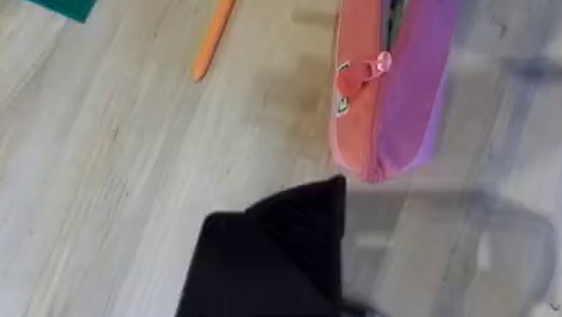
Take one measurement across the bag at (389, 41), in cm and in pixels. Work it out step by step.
Physical span ≈ 7.6 cm
Edges: (338, 36), (448, 48)
Span in the image = √((448 - 338)² + (48 - 36)²) = 111 px
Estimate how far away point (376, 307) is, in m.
0.378
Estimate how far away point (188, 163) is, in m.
0.403
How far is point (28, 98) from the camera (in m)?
0.419
